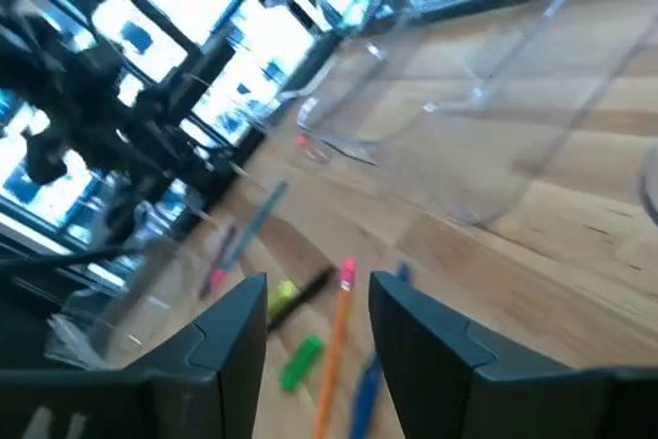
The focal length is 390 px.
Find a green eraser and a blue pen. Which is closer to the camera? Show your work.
Green eraser: pixel (297, 366), depth ≈ 32.7 cm
Blue pen: pixel (366, 416), depth ≈ 25.7 cm
Compare the depths: 25.7 < 32.7
Closer: blue pen
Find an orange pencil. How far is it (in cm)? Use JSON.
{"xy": [349, 266], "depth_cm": 35.3}
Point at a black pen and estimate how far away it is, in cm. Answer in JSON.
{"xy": [314, 287], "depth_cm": 37.2}
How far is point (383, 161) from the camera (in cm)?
41.3
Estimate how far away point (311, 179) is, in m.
0.509
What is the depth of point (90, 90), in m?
0.406
